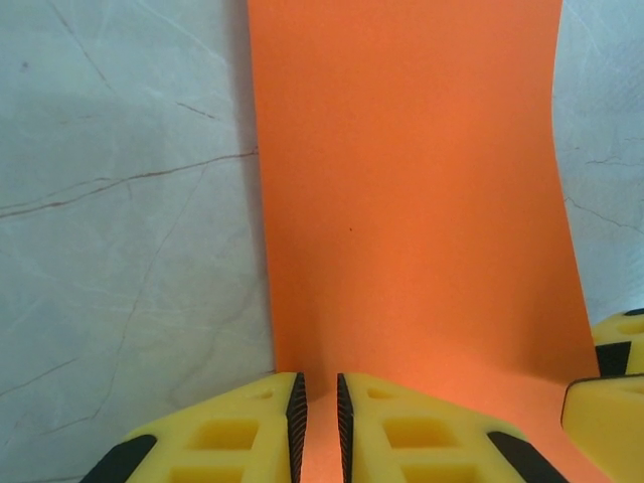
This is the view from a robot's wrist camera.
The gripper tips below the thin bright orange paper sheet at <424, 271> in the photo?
Yes
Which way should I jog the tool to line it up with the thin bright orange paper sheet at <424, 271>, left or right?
Right
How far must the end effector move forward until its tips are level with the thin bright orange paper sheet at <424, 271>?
About 2.5 cm
